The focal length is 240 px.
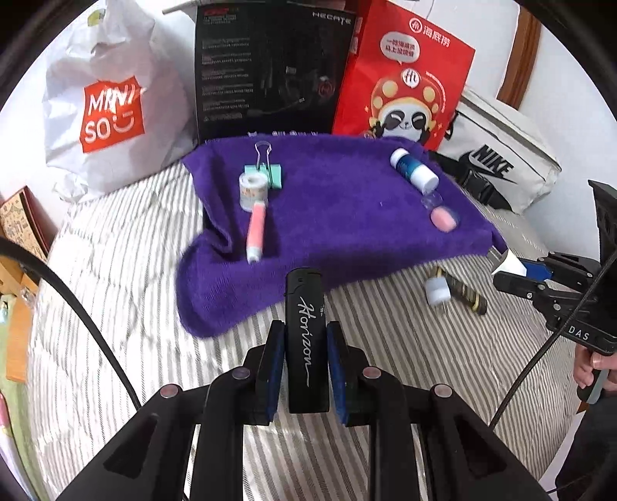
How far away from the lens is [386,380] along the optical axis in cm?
7.3

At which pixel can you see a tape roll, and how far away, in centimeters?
(253, 189), 21.4 centimeters

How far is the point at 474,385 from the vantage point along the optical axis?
0.154m

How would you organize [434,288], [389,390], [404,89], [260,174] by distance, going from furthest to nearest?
[404,89] > [260,174] > [434,288] > [389,390]

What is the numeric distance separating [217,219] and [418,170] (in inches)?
10.73

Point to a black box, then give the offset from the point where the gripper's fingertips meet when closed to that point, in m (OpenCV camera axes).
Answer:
(270,73), offset (-0.045, -0.292, 0.105)

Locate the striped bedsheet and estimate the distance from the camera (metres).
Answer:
(135,308), 0.161 metres

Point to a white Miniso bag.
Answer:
(108, 105)

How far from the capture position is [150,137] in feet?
0.685

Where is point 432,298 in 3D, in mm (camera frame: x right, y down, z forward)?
(114, 29, 189)

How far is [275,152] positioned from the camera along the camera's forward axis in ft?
0.932

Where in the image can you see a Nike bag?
(496,162)

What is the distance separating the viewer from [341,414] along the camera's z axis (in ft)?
0.228

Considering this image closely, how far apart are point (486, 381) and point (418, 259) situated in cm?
14.3

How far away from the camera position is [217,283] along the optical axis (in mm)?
150

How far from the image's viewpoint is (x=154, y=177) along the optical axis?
0.262 m

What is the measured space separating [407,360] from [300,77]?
1.171 ft

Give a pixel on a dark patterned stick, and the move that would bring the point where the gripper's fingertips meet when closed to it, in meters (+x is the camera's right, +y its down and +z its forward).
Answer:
(469, 294), offset (0.170, -0.006, 0.071)

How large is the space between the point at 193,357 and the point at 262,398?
10.6cm

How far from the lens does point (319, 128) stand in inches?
12.91

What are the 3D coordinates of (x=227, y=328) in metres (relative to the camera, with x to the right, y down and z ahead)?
(-0.057, 0.045, 0.163)

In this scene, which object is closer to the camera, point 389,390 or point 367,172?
point 389,390
